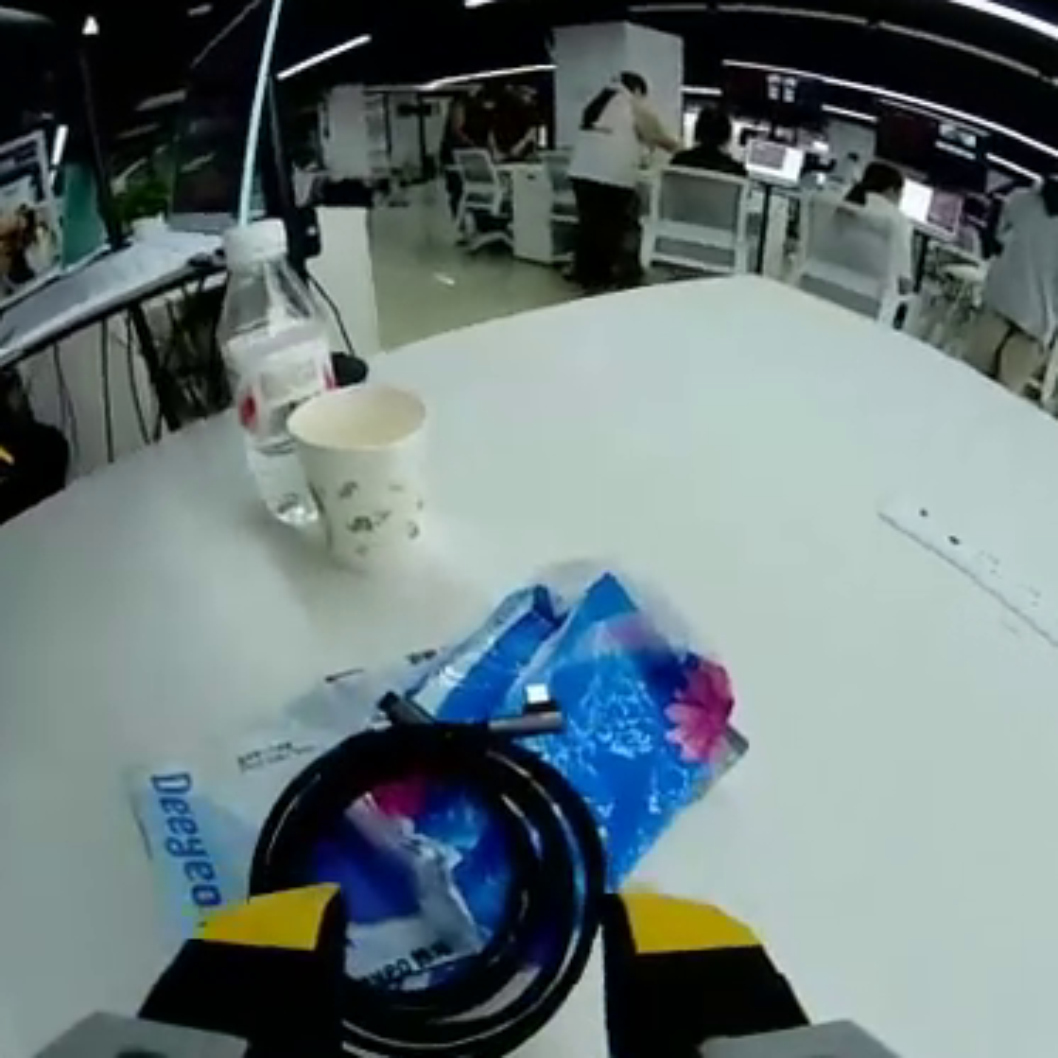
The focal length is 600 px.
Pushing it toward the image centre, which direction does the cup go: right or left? right
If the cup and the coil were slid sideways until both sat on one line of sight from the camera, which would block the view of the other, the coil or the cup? the coil
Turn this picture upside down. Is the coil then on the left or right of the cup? left
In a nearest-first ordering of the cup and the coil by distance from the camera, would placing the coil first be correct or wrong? correct
